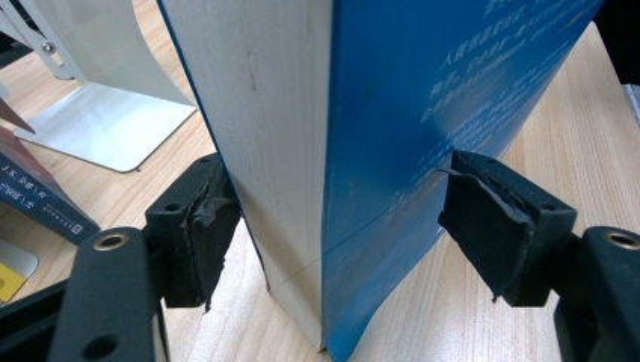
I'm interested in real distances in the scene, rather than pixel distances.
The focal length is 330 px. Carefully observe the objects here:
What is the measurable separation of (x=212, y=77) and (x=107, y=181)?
0.22 meters

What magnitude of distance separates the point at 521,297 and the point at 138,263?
8.2cm

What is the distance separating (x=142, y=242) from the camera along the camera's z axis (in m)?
0.07

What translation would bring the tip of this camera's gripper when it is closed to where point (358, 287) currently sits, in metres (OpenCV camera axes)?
(0.004, 0.037, 0.007)

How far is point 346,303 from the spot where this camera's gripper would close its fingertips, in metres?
0.04

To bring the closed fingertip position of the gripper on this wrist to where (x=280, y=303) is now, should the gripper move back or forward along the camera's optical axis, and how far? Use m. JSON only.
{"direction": "forward", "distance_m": 0.055}

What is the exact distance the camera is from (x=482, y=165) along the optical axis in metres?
0.09

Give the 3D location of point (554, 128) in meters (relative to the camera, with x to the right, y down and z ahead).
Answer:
(0.182, -0.041, 0.252)

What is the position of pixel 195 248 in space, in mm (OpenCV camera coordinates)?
(-28, 15, 74)

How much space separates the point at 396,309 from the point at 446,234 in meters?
0.06

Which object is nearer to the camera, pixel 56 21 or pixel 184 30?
pixel 184 30

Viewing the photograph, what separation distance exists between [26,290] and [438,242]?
0.24 m

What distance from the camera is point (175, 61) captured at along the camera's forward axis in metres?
0.35

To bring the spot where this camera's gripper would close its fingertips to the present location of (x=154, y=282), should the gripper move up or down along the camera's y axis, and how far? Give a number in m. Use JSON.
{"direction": "down", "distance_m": 0.018}

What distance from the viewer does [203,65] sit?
0.06m

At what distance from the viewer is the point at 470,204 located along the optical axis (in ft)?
0.28

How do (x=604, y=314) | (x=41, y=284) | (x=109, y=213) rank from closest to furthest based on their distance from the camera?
1. (x=604, y=314)
2. (x=41, y=284)
3. (x=109, y=213)

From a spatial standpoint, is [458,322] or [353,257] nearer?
[353,257]

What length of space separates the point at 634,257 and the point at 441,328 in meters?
0.12

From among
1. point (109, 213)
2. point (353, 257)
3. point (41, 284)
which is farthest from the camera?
point (109, 213)

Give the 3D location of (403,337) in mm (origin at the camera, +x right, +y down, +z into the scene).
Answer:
(41, 76, 159)

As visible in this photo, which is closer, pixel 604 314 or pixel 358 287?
pixel 604 314

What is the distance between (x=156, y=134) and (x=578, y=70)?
38.0 centimetres

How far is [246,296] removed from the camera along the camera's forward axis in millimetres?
177

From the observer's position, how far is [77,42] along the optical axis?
11.13 inches

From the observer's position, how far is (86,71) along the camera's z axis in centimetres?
31.0

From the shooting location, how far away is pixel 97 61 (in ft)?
0.96
